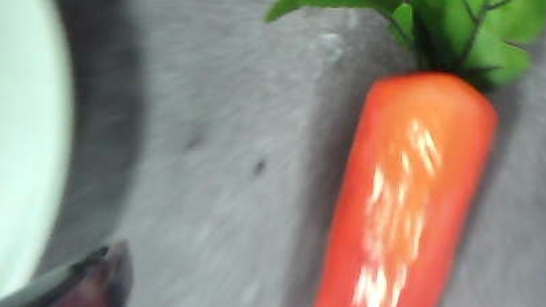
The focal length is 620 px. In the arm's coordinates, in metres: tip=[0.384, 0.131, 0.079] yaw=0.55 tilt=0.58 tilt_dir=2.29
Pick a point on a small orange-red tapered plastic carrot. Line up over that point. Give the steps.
Small orange-red tapered plastic carrot: pixel (394, 209)
Going straight down, the gripper lands at: (360, 258)
Offset right in the picture ≈ 0.010 m
Offset up in the picture ≈ 0.013 m
Picture right, in the arm's axes = (cos(yaw), sin(yaw)) = (cos(0.55), sin(0.55)) = (0.853, 0.523)
Picture up, in the arm's axes = (-sin(yaw), cos(yaw)) = (-0.523, 0.853)
Move = offset right × picture right + offset up × picture up = 0.010 × (0.853, 0.523) + 0.013 × (-0.523, 0.853) = (0.002, 0.016) m
Goal = tip + move = (0.384, 0.131) + (0.002, 0.016) = (0.386, 0.147) m
Length of the move = √(0.002² + 0.016²) = 0.016 m
Lined up before the move (within 0.02 m)? 0.016 < 0.02, so yes
